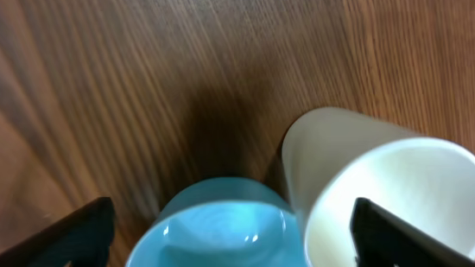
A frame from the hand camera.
Distance-wise, which is closer to the fingertips: the light blue bowl at <225, 225> or the white cup at <353, 157>? white cup
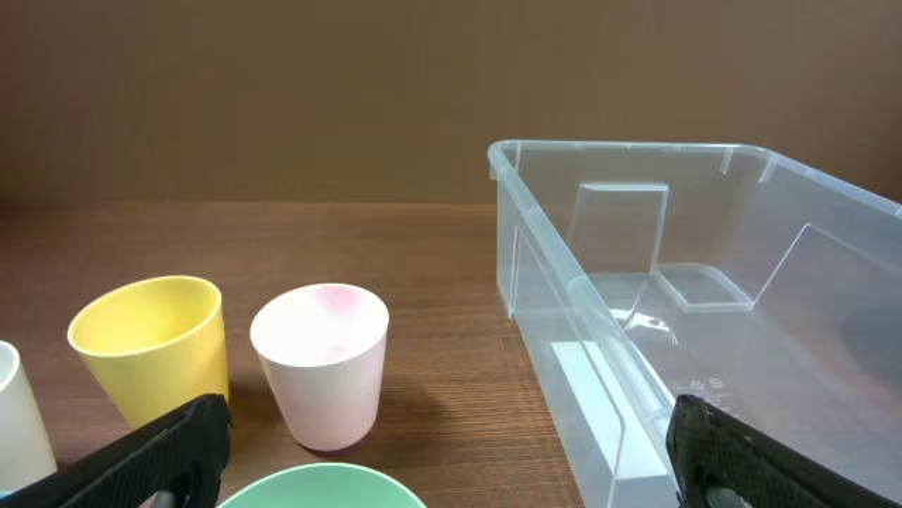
Distance-wise, which is closer to the fingertips: the yellow cup at <145, 332> or the white cup at <320, 326>? white cup
